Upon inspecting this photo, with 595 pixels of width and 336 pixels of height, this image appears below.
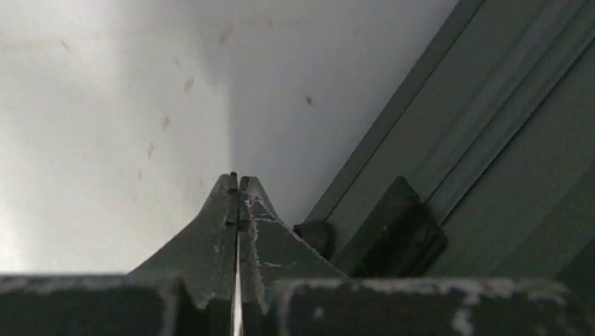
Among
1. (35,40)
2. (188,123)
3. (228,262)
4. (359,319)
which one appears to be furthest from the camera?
(188,123)

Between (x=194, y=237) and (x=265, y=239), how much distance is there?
1.3cm

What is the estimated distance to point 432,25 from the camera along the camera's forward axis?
15.9 cm

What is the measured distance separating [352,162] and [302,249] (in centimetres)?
8.5

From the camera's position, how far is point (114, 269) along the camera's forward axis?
0.614ft

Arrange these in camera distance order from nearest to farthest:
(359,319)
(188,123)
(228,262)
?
1. (359,319)
2. (228,262)
3. (188,123)

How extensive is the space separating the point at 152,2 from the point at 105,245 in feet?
0.293

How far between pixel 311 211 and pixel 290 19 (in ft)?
0.218

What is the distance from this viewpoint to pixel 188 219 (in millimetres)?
182

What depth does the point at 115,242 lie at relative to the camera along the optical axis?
0.181 m

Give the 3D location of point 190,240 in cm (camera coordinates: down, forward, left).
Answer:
(1.3, 9.5, 2.0)

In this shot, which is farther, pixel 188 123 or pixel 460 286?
pixel 188 123

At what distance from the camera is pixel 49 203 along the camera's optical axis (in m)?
0.169

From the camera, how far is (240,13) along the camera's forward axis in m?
0.147

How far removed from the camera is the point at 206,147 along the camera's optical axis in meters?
0.168

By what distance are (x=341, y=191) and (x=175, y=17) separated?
3.12 inches

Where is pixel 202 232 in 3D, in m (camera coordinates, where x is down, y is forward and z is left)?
(0.012, 0.100, 0.019)

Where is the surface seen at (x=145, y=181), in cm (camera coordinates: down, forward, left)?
(0.4, 17.0, 5.1)

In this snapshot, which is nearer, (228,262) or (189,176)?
(228,262)

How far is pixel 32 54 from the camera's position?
14.2 cm

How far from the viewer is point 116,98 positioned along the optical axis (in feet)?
0.504

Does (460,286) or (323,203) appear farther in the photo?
(323,203)

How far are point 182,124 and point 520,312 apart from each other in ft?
0.455
